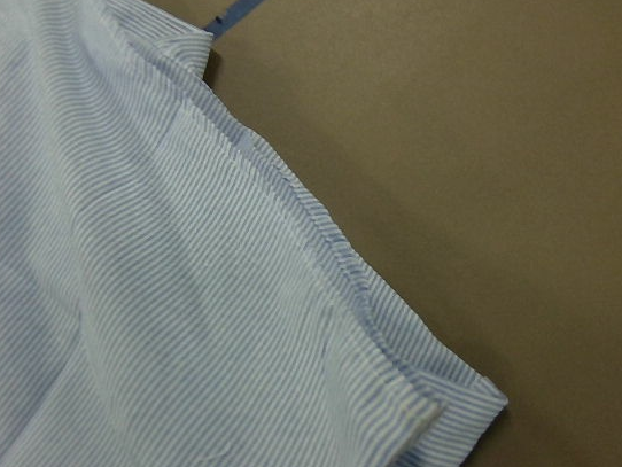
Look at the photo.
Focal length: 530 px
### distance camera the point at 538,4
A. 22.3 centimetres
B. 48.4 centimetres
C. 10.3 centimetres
A

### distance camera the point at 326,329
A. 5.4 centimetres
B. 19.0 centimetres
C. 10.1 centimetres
B

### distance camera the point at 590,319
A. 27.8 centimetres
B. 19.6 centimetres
B

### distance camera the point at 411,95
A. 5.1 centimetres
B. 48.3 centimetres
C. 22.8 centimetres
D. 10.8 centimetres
C

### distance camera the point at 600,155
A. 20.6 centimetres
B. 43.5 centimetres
A

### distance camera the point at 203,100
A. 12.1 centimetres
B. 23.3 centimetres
B

